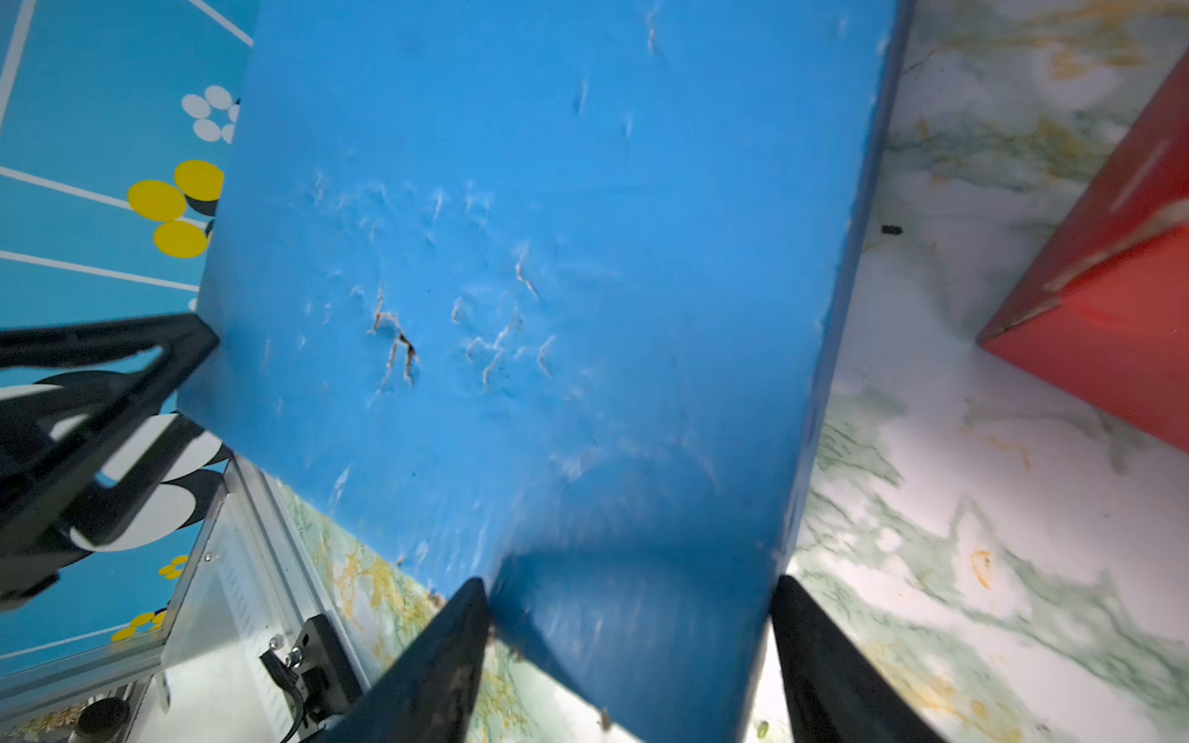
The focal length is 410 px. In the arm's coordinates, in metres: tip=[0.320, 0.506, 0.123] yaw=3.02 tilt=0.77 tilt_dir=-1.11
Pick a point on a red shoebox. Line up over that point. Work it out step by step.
Red shoebox: at (1092, 321)
Spot straight below the gripper: (619, 600)
Error right in the picture ~ 0.093 m
Error up in the picture ~ 0.057 m
Picture right, in the arm's axes = (cos(yaw), sin(yaw)) = (cos(3.02), sin(3.02)) = (-0.993, 0.121)
Picture up, in the arm's axes = (-sin(yaw), cos(yaw)) = (-0.121, -0.993)
Move = error right * picture right + error up * picture up = 0.093 * (-0.993, 0.121) + 0.057 * (-0.121, -0.993) = (-0.099, -0.045) m
Target = tip + move = (0.320, 0.506) + (-0.099, -0.045) = (0.221, 0.461) m
Distance to move = sqrt((-0.099)**2 + (-0.045)**2) = 0.109 m
Lined up to begin with (within 0.02 m)? 0.109 >= 0.02, so no
